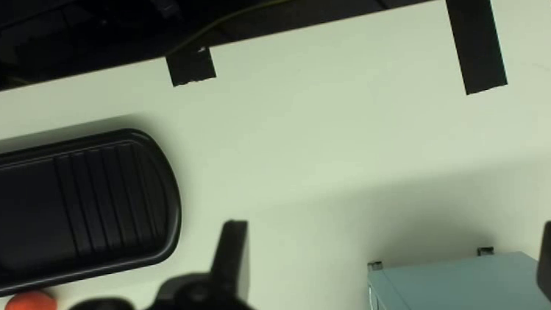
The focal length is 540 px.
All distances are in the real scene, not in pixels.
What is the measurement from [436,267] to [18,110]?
499 millimetres

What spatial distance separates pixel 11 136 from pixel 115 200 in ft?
0.447

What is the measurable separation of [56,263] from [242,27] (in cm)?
87.9

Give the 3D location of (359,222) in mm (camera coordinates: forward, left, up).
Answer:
(633, -99, -79)

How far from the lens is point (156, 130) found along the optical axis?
620mm

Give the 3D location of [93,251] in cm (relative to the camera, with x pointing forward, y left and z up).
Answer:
(62.3, 21.0, -11.1)

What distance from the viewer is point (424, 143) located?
0.627 m

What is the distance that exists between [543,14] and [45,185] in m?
0.602

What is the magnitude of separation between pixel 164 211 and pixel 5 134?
0.199m

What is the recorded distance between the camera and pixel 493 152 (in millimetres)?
631

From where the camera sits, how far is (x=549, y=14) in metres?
0.620

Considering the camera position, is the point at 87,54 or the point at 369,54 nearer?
the point at 369,54

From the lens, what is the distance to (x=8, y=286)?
1.992ft

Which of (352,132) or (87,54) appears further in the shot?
(87,54)

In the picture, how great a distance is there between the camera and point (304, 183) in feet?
2.059

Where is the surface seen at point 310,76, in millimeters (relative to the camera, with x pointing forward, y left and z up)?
(618, -40, 90)

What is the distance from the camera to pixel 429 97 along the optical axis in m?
0.623

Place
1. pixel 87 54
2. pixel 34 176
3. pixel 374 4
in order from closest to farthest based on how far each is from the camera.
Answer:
pixel 34 176, pixel 87 54, pixel 374 4

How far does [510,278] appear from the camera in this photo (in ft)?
1.730

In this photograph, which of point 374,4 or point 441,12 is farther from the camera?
point 374,4

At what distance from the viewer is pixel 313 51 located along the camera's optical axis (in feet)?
2.022

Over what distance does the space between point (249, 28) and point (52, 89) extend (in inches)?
31.81

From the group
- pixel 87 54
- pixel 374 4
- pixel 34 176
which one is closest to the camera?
pixel 34 176
